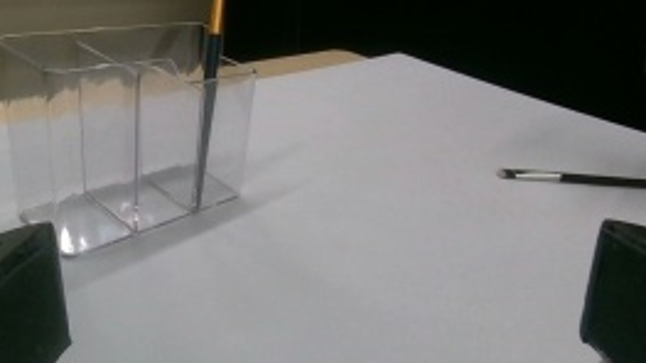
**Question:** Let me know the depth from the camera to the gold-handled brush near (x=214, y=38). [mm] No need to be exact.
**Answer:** Roughly 330mm.

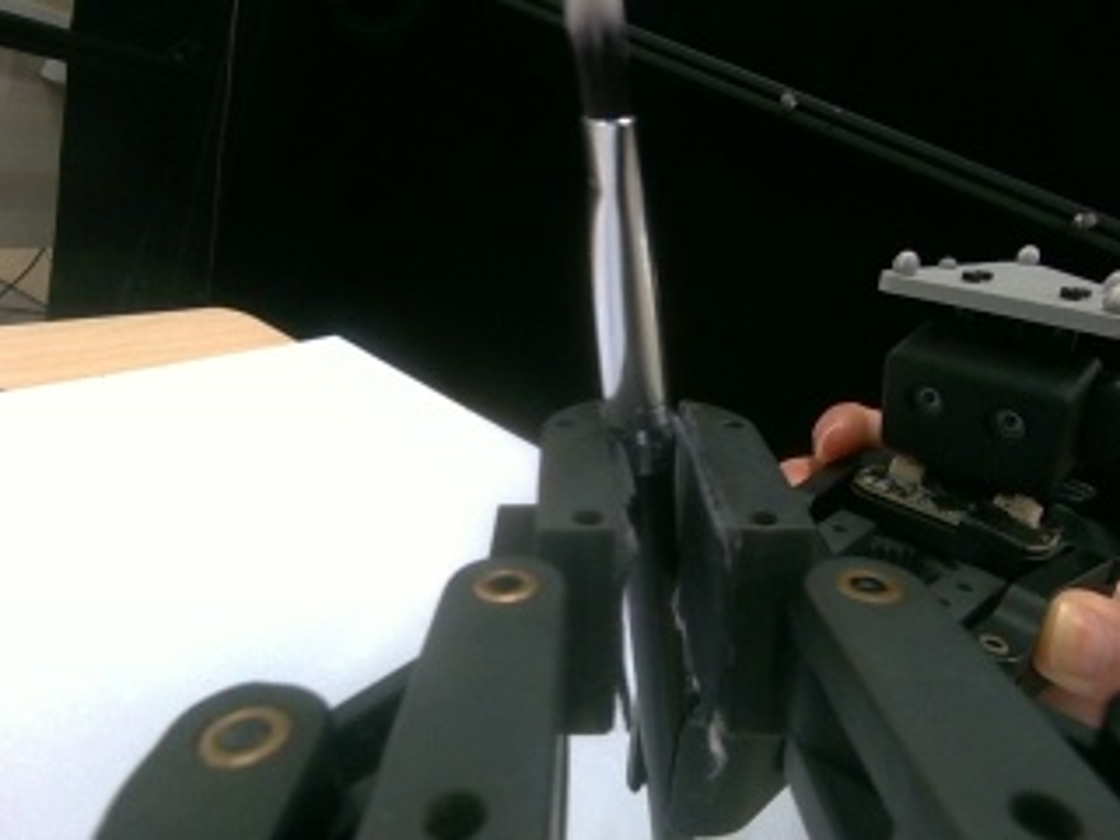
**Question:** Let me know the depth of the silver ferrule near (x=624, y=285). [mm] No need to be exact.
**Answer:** Roughly 92mm.

